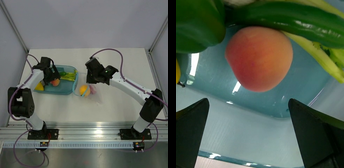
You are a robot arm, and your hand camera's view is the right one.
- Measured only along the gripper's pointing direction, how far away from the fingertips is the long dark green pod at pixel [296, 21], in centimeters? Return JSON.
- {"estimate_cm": 5.1}
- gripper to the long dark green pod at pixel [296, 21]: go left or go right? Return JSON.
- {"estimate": "right"}
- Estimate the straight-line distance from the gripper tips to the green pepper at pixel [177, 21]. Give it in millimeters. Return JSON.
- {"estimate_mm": 98}
